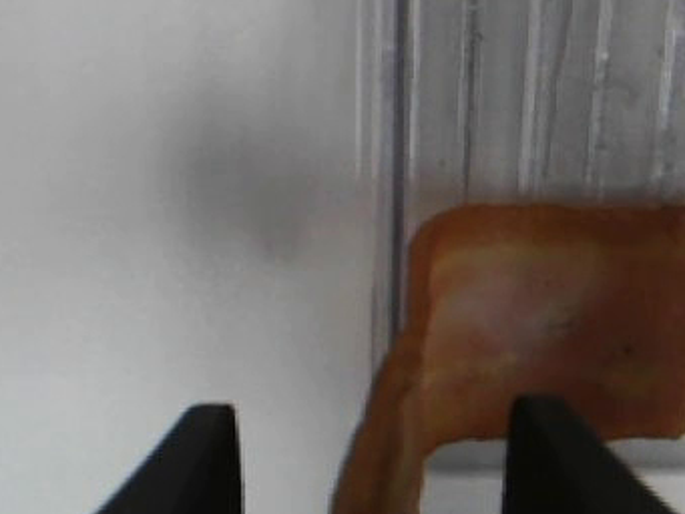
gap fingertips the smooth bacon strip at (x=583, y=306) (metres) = 0.06
